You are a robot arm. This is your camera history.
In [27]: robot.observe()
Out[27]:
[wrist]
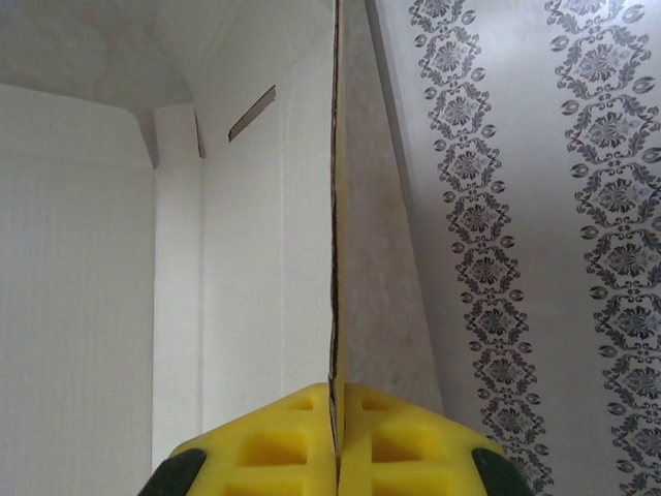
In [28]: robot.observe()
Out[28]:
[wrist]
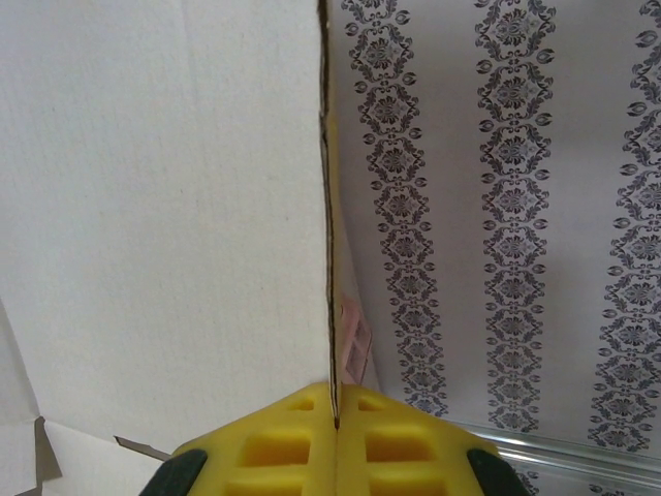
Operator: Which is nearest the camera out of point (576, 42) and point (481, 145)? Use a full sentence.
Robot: Between point (576, 42) and point (481, 145), the lens is nearest to point (576, 42).
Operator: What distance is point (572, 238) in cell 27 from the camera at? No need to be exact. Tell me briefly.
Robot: Point (572, 238) in cell 27 is at a depth of 16 inches.
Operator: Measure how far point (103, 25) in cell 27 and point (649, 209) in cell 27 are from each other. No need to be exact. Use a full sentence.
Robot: The segment joining point (103, 25) in cell 27 and point (649, 209) in cell 27 has a length of 17 inches.
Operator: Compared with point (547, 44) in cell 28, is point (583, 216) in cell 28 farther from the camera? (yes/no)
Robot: yes
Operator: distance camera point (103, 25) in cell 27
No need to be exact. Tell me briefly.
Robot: The depth of point (103, 25) in cell 27 is 10 inches.
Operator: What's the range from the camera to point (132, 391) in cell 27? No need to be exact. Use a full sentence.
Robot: The camera sees point (132, 391) in cell 27 at a depth of 9 inches.
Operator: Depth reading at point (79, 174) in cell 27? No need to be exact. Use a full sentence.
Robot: From the look of it, point (79, 174) in cell 27 is 9 inches from the camera.
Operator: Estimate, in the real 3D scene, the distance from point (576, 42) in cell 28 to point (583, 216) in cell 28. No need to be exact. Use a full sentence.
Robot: The direct distance between point (576, 42) in cell 28 and point (583, 216) in cell 28 works out to 7 inches.
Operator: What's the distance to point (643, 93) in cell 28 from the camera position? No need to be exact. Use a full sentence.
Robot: Point (643, 93) in cell 28 has a depth from the camera of 15 inches.
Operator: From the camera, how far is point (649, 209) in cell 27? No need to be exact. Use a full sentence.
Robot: Relative to the camera, point (649, 209) in cell 27 sits at a depth of 14 inches.
